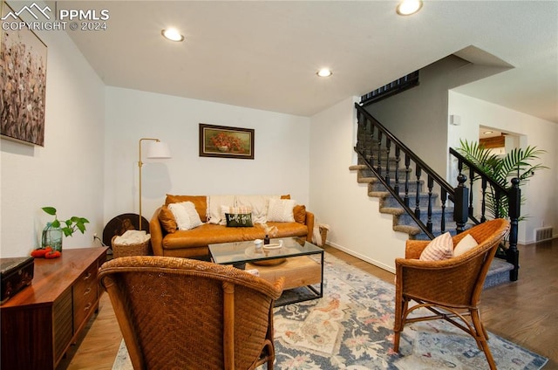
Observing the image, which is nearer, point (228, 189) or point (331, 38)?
point (331, 38)

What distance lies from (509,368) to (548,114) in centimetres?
532

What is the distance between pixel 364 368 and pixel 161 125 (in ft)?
12.5

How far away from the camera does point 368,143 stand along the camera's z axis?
4117 mm

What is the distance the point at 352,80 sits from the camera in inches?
117

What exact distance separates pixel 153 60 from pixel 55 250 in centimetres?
209

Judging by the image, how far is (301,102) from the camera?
12.5 feet

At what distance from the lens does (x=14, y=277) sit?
3.50 feet

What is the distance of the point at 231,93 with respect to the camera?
3.47 metres

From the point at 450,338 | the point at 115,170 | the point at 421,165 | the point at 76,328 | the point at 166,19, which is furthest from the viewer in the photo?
the point at 115,170

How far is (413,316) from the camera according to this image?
1.89m

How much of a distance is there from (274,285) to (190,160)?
3.24 metres

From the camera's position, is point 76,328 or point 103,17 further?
point 103,17

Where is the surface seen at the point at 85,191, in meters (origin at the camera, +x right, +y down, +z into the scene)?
(-2.15, 0.07, 2.51)

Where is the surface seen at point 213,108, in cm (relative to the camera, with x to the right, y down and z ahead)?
(-113, -131, 388)

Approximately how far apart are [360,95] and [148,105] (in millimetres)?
3256

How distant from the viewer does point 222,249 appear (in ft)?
7.50

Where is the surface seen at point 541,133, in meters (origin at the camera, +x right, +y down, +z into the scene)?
(5.25, -1.04, 4.52)

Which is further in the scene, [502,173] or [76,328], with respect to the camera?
[502,173]

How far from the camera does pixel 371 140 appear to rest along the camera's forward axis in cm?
334

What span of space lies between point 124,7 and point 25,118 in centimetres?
108

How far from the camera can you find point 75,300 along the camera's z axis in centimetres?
133

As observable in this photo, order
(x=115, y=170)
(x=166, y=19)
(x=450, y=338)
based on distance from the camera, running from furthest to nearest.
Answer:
1. (x=115, y=170)
2. (x=166, y=19)
3. (x=450, y=338)
